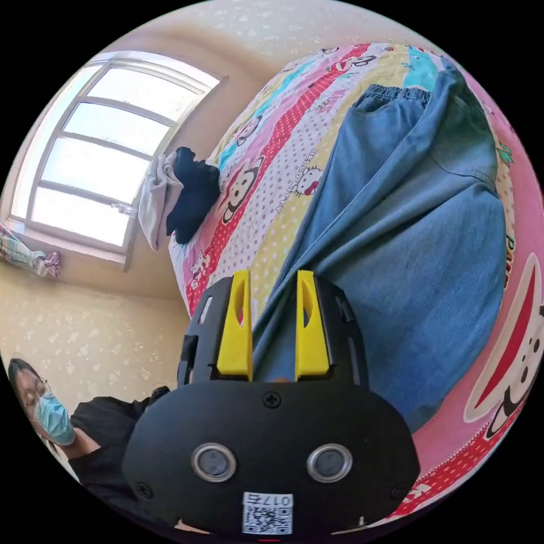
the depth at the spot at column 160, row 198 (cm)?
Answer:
33.2 centimetres
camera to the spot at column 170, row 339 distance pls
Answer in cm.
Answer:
104.4 centimetres
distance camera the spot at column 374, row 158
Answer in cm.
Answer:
14.1 centimetres
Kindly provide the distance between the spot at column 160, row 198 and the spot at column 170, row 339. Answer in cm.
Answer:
111.3 centimetres
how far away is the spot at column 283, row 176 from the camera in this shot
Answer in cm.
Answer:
25.7 centimetres
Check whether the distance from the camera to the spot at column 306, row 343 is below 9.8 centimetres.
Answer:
Yes
